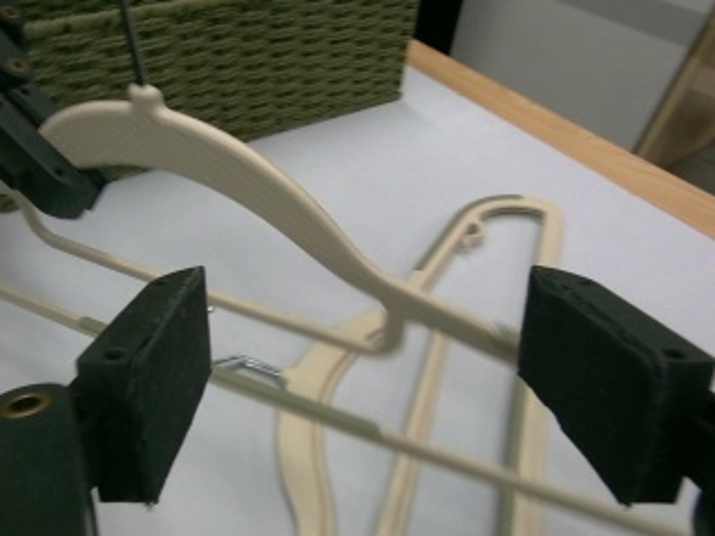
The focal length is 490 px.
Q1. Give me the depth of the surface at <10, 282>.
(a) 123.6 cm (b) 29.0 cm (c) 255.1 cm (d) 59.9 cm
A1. b

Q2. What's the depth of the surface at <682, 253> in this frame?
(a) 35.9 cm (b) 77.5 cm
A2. a

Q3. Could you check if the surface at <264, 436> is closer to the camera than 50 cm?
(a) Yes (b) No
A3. a

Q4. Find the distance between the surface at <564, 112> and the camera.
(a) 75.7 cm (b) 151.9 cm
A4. b

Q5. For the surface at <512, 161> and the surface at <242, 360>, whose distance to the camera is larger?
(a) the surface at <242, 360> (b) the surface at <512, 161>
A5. b

